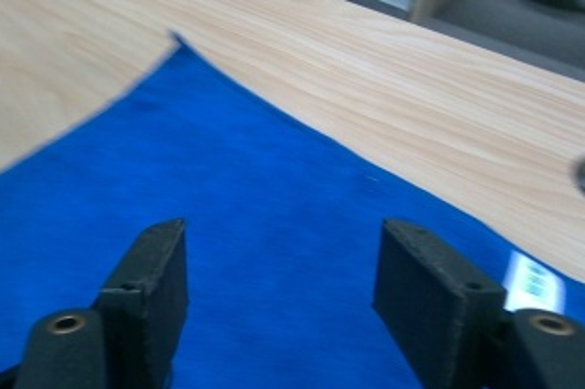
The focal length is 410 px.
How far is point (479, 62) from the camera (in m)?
0.295
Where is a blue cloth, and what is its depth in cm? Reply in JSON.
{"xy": [295, 376], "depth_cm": 17.1}
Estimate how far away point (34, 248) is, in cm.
21.1
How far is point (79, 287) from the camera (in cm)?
19.5
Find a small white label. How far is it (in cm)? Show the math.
Position in the image: (533, 283)
Edge pixels: (505, 280), (561, 283)
Span in the image = √((561 − 505)² + (283 − 280)²) = 56 px
True span ≈ 2.6 cm
Depth = focal length × true span ÷ span in the image = 410 × 2.6 ÷ 56 = 19.0 cm
